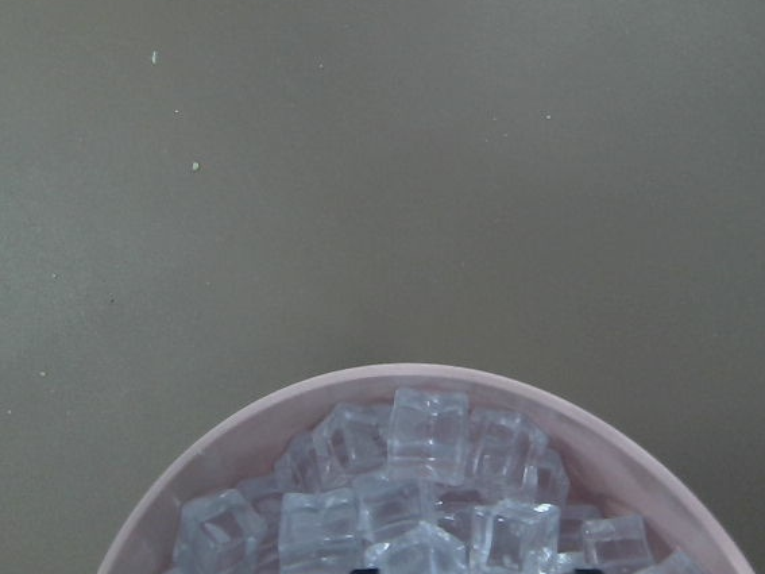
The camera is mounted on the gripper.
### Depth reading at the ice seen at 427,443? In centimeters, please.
19.5 cm

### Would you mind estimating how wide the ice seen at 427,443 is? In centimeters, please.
2.4 cm

